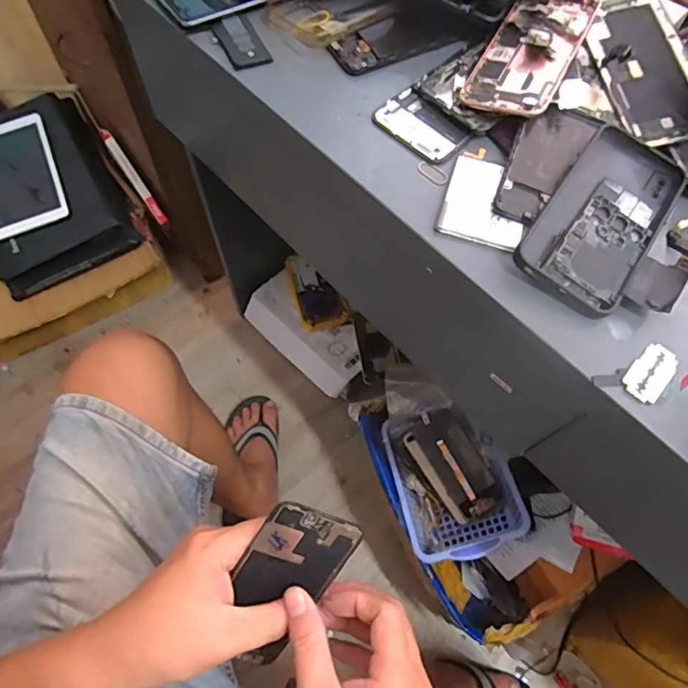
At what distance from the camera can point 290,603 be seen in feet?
1.122

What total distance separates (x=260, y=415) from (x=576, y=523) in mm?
585

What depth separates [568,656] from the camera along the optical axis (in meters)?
0.871

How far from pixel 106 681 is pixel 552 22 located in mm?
567

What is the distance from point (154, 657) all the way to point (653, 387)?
0.344 metres

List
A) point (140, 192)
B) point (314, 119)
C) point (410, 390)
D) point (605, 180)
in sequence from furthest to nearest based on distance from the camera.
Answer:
point (140, 192)
point (410, 390)
point (314, 119)
point (605, 180)

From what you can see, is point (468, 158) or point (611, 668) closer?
point (468, 158)

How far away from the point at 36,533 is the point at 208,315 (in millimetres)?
711

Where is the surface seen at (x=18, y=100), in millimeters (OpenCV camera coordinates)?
(-697, -522, 1082)

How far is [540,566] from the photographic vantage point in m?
0.735

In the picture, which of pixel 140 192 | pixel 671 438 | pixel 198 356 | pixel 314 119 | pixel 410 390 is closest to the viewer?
pixel 671 438

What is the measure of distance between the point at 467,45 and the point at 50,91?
36.98 inches

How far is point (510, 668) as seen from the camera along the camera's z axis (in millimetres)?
872

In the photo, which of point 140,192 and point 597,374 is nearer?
point 597,374

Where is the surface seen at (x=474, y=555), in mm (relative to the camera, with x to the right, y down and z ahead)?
(178, 288, 694)

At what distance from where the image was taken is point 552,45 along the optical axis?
392 mm

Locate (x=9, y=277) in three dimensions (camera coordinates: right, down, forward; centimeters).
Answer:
(-61.8, -12.3, 93.8)

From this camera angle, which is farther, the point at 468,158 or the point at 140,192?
the point at 140,192

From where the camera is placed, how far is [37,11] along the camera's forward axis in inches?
31.75

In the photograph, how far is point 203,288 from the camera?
1174mm

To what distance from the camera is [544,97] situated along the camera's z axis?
1.229 ft

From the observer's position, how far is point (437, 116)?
393 mm

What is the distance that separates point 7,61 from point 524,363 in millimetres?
1214
